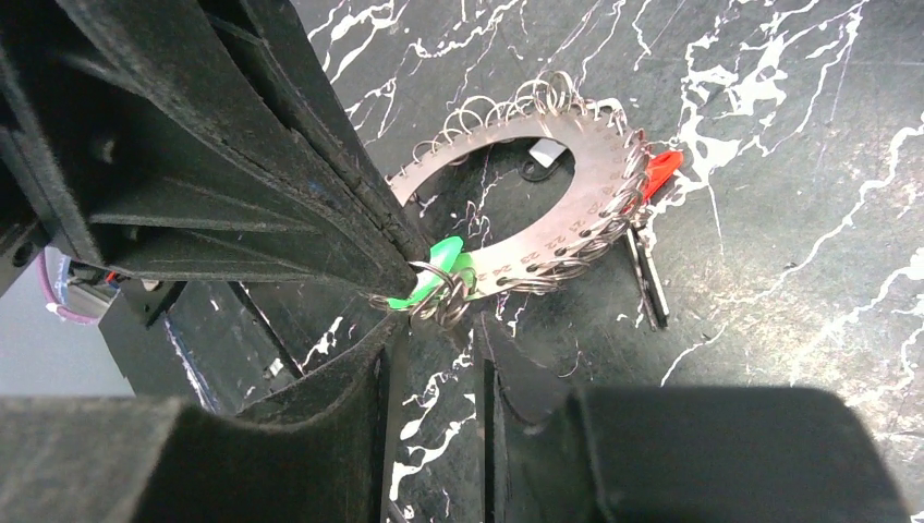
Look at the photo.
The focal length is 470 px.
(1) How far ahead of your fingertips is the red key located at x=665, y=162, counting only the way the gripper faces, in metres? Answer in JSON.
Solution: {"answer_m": 0.090}
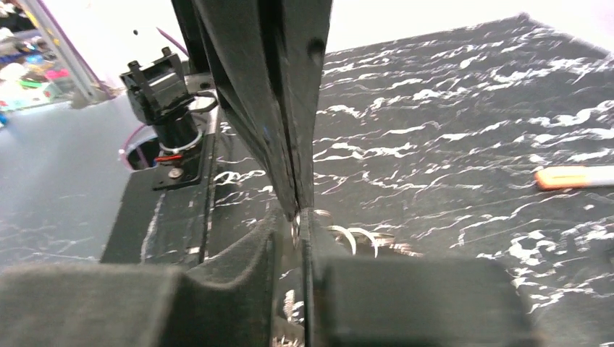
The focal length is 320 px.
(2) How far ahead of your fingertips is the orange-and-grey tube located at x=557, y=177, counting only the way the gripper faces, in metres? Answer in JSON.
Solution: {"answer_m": 0.134}
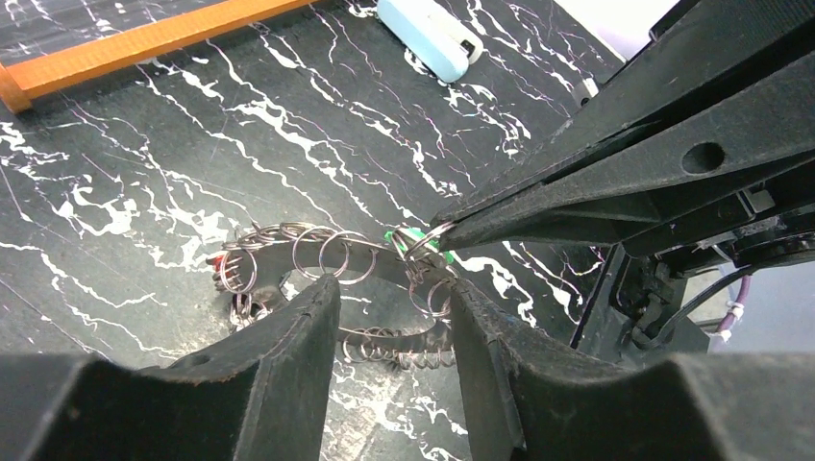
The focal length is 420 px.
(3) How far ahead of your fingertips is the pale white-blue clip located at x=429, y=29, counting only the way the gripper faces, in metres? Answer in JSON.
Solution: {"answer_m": 0.310}
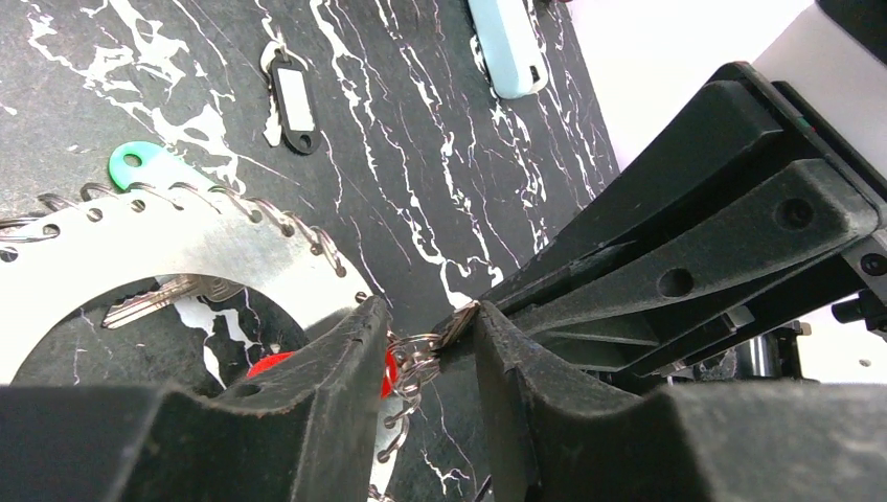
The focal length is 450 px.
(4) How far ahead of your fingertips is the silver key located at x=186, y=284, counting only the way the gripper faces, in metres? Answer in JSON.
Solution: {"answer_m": 0.018}
